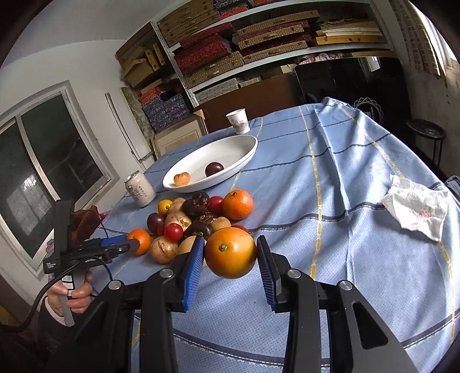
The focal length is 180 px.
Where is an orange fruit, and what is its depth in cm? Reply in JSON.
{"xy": [230, 252], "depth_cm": 10.4}
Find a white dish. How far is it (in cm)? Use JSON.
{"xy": [195, 165], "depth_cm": 51.4}
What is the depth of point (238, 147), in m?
0.484
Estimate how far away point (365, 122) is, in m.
0.302
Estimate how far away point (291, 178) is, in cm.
28.7
